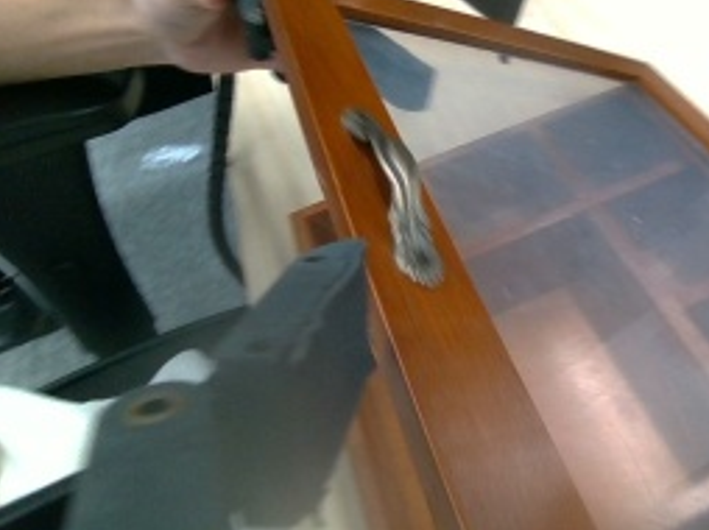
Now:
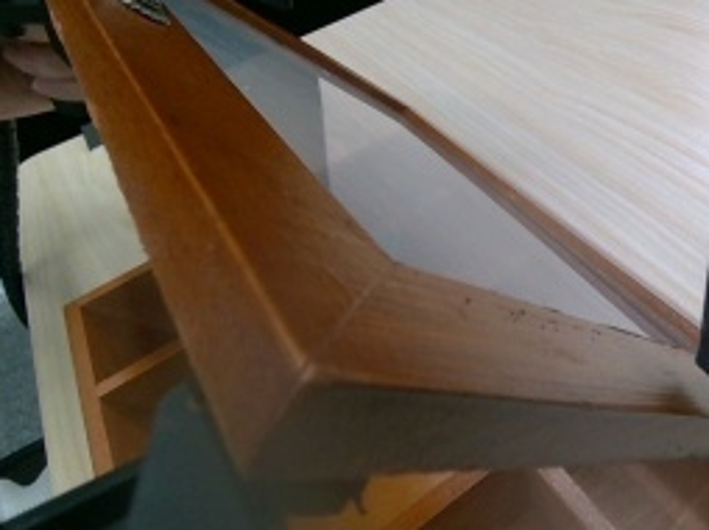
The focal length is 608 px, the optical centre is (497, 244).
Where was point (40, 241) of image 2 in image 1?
[245, 137]
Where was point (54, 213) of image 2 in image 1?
[257, 111]
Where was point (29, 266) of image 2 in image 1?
[234, 155]
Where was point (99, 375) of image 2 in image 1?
hidden
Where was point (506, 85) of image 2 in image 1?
out of view
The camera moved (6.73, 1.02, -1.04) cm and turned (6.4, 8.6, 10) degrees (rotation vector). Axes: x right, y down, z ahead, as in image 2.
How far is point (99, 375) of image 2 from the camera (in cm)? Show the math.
Match in image 1: hidden, so can't triangulate
Estimated depth ≈ 25.7 cm
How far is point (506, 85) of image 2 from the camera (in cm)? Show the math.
Match in image 1: out of view, so can't triangulate
Estimated depth ≈ 46.4 cm
